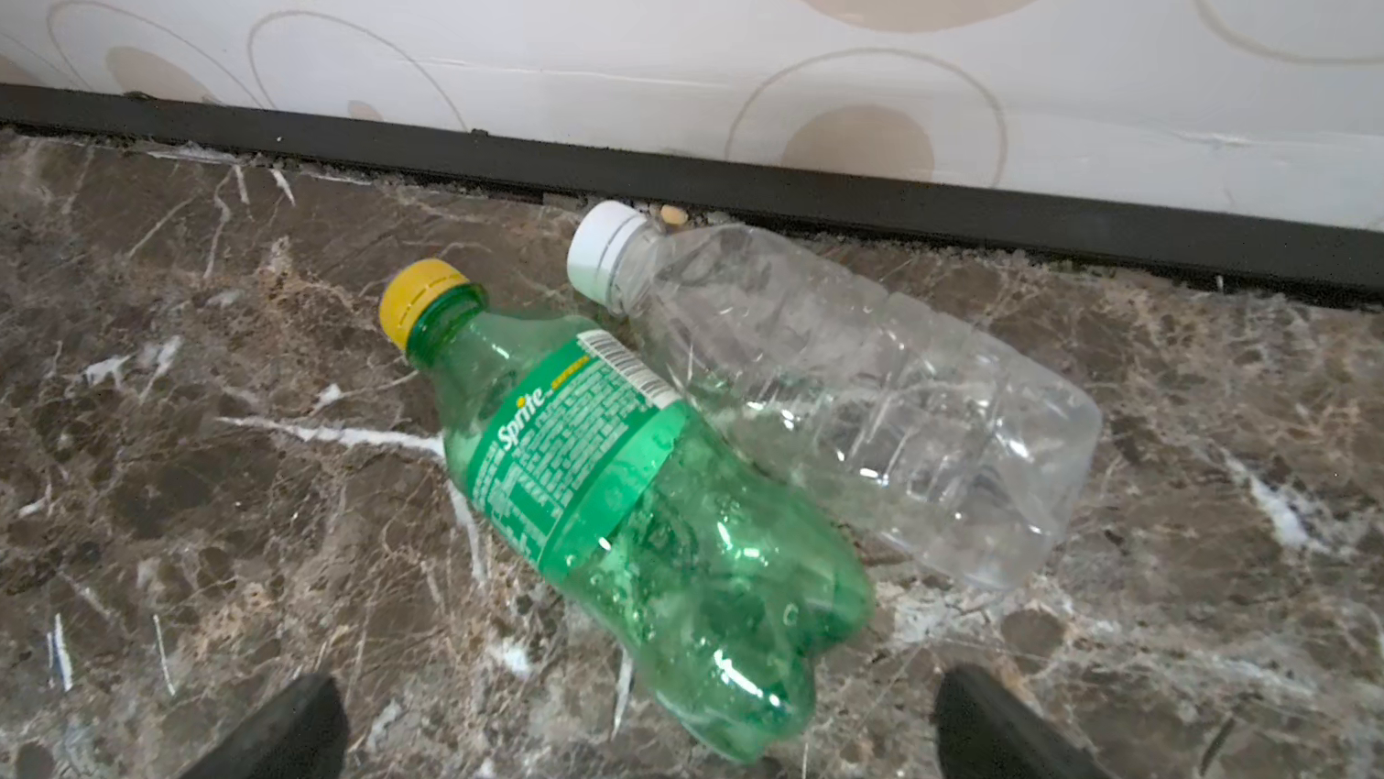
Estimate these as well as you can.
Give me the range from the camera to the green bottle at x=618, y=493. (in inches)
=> roughly 6 in
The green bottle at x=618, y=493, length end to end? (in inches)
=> roughly 6 in
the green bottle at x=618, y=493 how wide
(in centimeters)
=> roughly 6 cm
